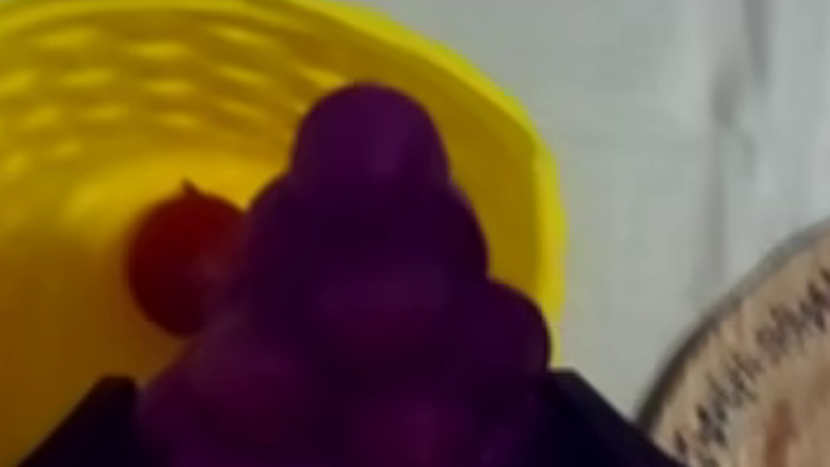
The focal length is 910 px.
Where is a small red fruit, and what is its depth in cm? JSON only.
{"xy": [188, 233], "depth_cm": 29.4}
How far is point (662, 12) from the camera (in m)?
0.367
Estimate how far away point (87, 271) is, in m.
0.325
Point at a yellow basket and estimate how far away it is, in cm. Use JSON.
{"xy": [106, 88], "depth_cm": 28.6}
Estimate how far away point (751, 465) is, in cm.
30.2
